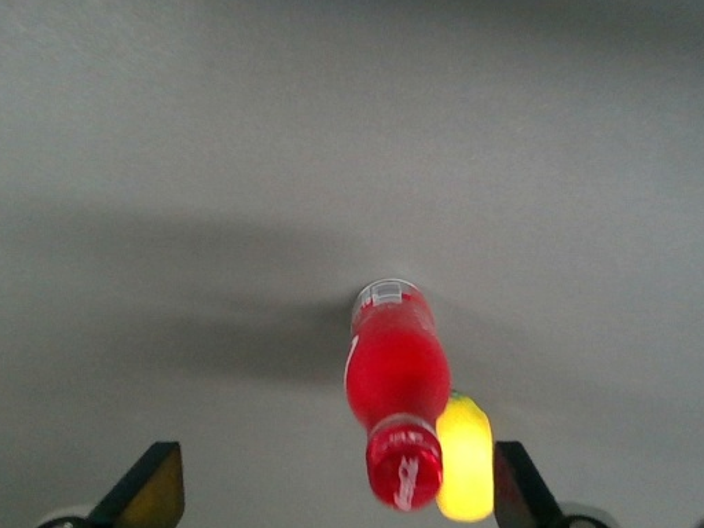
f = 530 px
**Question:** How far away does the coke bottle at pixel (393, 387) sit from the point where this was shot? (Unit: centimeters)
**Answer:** 21.0 centimeters.

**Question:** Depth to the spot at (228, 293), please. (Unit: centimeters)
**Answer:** 34.8 centimeters.

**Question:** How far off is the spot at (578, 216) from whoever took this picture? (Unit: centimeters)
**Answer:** 33.3 centimeters.

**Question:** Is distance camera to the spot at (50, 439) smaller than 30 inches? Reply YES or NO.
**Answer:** YES.

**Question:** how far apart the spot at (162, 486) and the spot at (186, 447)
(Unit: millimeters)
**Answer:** 266 millimeters.

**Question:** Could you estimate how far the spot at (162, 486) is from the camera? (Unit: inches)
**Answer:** 5.0 inches.

